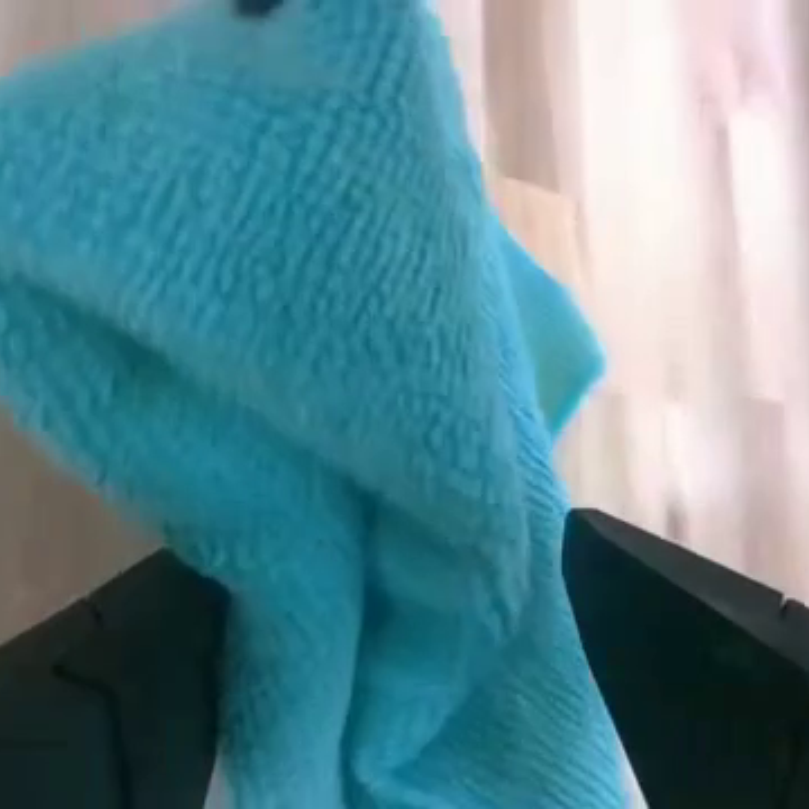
Q1. Relative to the gripper, how far over to the left or right is the turquoise towel at (205, 250)?
A1. I'd say 0.9 inches to the left.

Q2. in gripper-cam coordinates, is the turquoise towel at (205, 250) an up move or a down move?
A2. Go up.

Q3. From where this photo was taken, how far away is the turquoise towel at (205, 250)?
A3. Around 2.5 inches.

